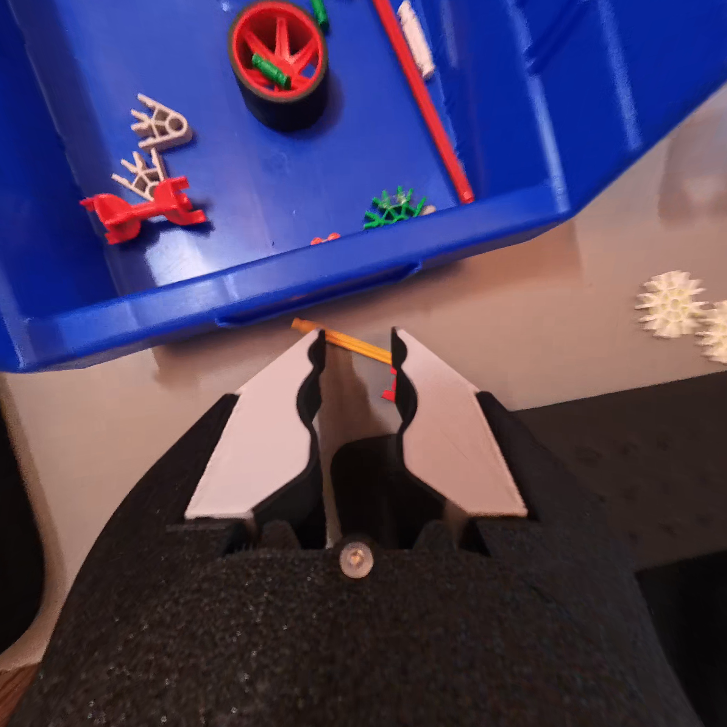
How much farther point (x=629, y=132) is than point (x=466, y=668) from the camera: 50 millimetres.
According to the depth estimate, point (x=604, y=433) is 162 millimetres from the camera.
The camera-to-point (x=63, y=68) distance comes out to 138 millimetres.
